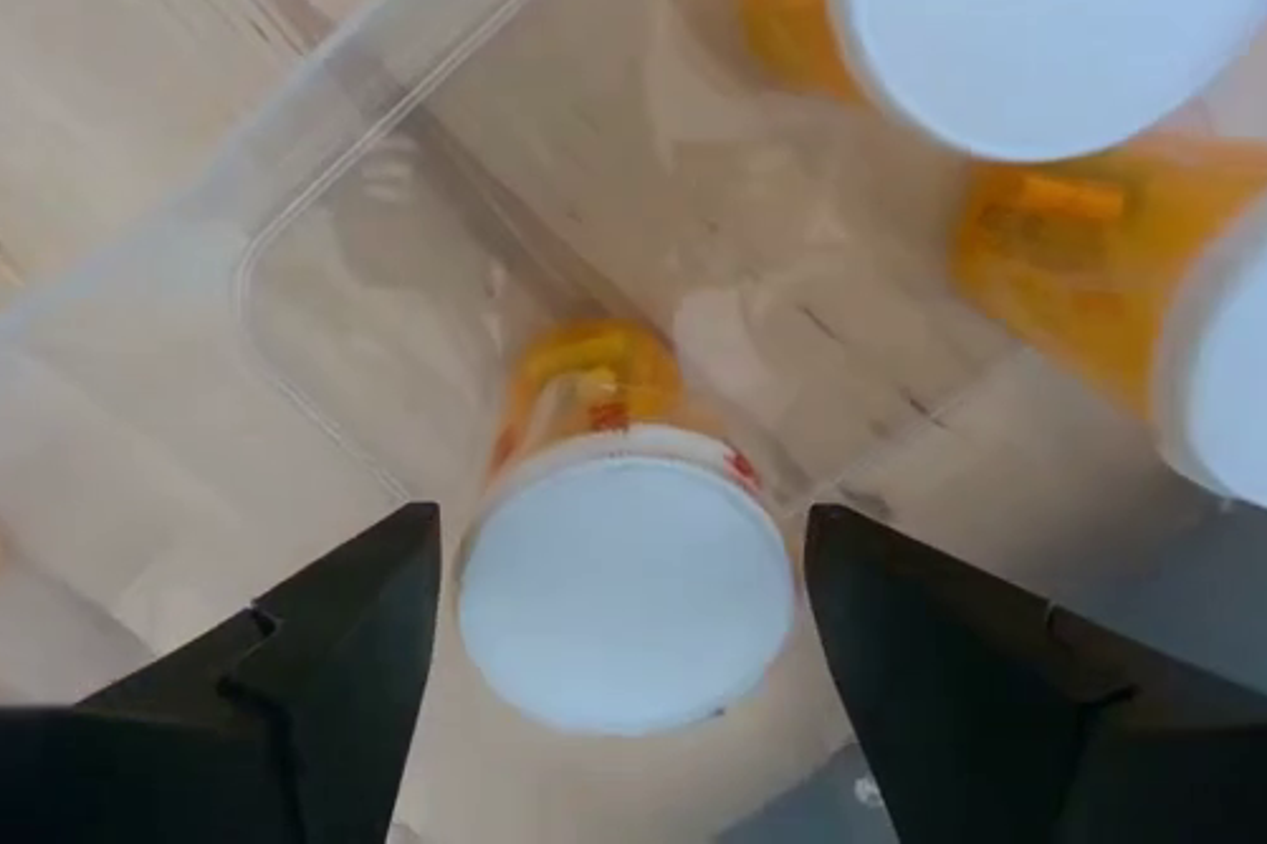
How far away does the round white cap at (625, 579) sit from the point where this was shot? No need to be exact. 0.10 m
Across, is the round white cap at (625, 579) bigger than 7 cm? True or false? false
